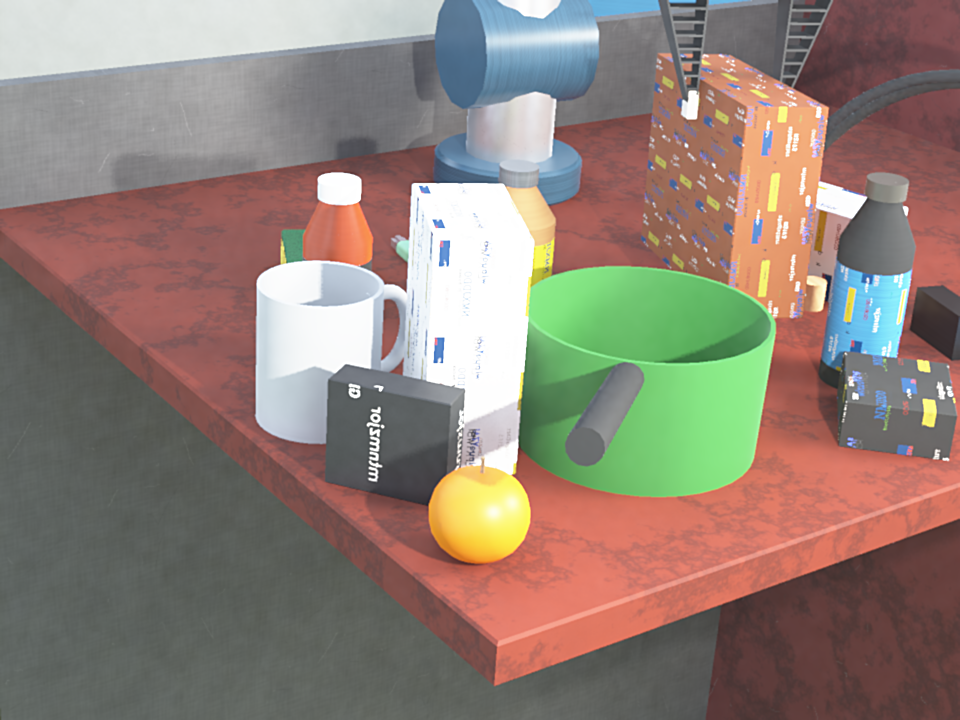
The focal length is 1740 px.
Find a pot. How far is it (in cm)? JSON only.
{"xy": [672, 405], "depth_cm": 110.1}
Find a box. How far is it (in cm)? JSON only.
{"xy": [896, 406], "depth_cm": 119.5}
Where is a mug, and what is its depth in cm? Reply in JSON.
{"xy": [316, 340], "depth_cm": 113.7}
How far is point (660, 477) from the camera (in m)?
1.123
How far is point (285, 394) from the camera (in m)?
1.158
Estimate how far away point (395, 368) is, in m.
1.287
